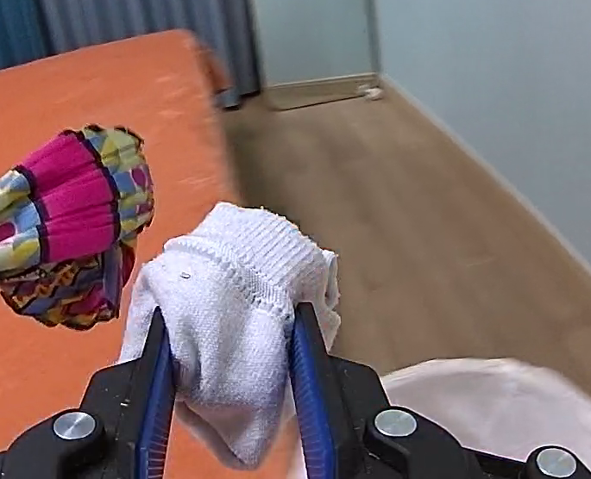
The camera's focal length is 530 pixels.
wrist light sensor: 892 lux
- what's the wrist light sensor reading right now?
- it's reading 892 lux.
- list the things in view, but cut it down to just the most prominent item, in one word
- sock
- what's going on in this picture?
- a gripper is holding a white sock in a room with an orange-covered bed, a colourful bunched-up piece of fabric at the left and something white and rounded at the bottom right.
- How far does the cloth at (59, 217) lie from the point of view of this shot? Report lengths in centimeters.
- 13.7 cm
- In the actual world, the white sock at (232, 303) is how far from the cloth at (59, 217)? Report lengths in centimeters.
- 5.8 cm
